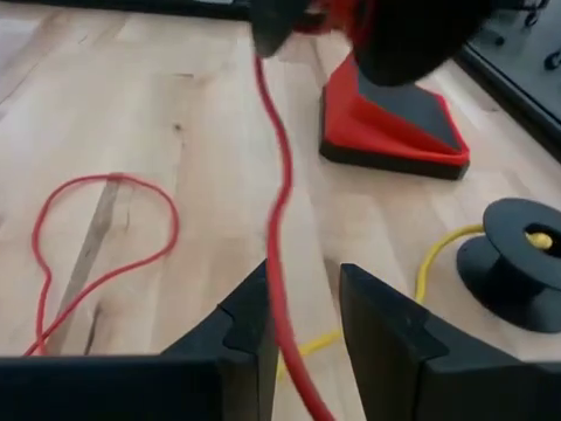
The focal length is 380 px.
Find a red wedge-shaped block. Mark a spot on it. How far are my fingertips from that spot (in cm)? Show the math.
Where the fingertips would meet: pixel (313, 277), depth ≈ 10.9 cm
Red wedge-shaped block: pixel (392, 123), depth ≈ 26.8 cm
Ahead = object depth − fingertip depth = 26.8 − 10.9 = 15.9 cm
Right of the fingertips ≈ 7.1 cm
Down from the fingertips ≈ -8.2 cm
Distance = √(ahead² + right² + down²) = √(15.9² + 7.1² + (-8.2)²) = 19.2 cm
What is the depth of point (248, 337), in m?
0.064
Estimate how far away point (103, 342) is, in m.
0.166
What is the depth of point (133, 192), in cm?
23.8
